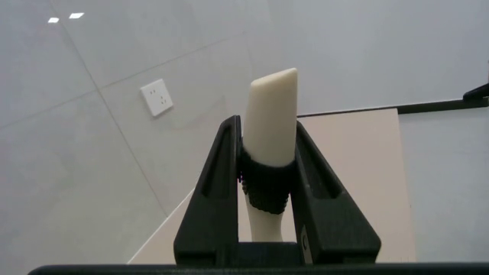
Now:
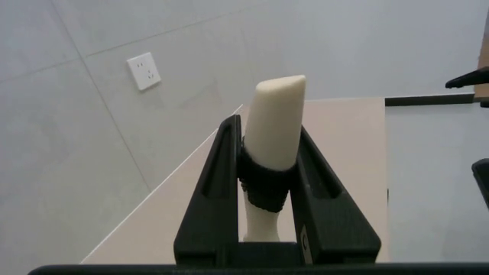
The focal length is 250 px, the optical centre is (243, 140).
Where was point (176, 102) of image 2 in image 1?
[188, 125]
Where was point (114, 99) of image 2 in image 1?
[129, 127]
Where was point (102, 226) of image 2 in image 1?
[121, 254]
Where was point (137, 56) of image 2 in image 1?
[149, 83]
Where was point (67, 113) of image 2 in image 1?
[86, 143]
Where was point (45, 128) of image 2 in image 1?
[65, 160]
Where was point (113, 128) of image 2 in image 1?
[129, 155]
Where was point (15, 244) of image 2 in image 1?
out of view
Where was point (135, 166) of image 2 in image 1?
[151, 191]
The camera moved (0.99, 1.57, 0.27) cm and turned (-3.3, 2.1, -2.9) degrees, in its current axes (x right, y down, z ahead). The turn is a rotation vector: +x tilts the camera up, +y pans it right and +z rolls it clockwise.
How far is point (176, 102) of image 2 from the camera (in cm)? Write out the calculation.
Match in image 1: (188, 125)
Lens distortion: small
Without the rotation = (188, 125) rotated by (3.3, -2.1, 2.9) degrees = (179, 107)
Shift in y = 107 - 102 = 5 px, too small to triangulate
Depth ~ 80.7 cm
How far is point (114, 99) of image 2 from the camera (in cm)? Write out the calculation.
Match in image 1: (129, 127)
Lens distortion: small
Without the rotation = (129, 127) rotated by (3.3, -2.1, 2.9) degrees = (118, 106)
Shift in y = 106 - 99 = 7 px, too small to triangulate
Depth ~ 61.0 cm
